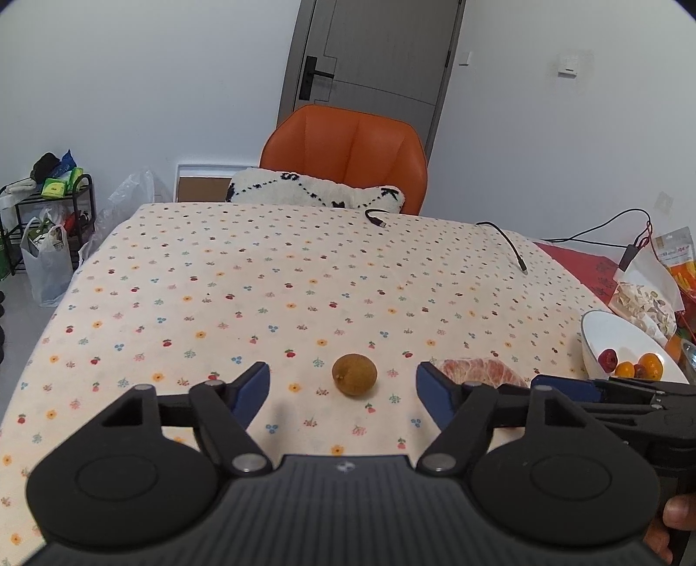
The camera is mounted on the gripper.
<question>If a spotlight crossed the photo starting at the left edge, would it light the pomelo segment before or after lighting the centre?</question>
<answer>after</answer>
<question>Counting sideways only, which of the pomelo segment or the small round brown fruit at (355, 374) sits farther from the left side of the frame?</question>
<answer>the pomelo segment</answer>
